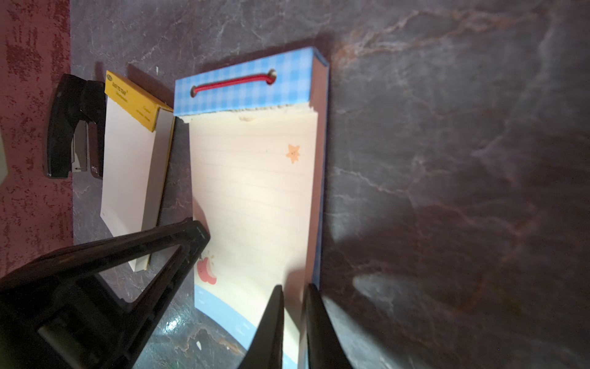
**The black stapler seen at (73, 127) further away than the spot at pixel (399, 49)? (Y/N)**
Y

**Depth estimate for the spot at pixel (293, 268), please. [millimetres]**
Close to 96 millimetres.

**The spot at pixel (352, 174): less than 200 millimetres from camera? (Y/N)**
Y

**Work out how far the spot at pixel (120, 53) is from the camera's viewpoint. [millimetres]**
The camera is 202 millimetres from the spot at pixel (120, 53).

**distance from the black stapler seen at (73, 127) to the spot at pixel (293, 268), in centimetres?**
About 27.1 centimetres.

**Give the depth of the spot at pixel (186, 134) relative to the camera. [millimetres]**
153 millimetres or so.

